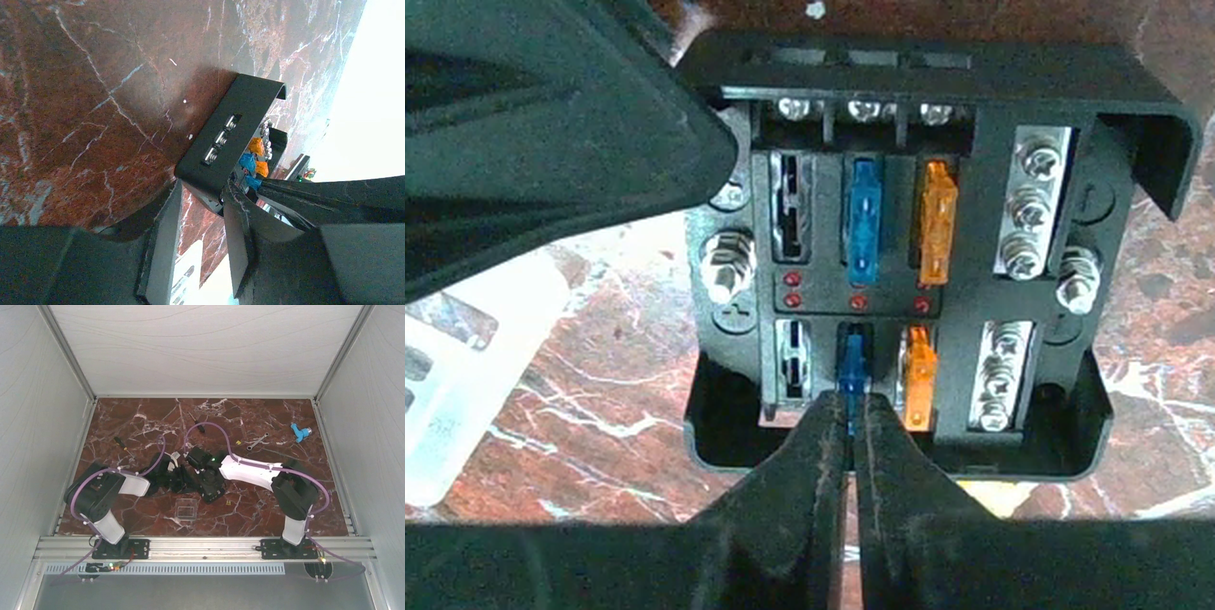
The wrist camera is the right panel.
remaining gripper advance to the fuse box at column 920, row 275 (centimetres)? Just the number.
0.8
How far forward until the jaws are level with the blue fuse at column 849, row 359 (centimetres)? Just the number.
0.7
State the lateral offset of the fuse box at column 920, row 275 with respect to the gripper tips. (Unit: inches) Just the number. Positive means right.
0.7
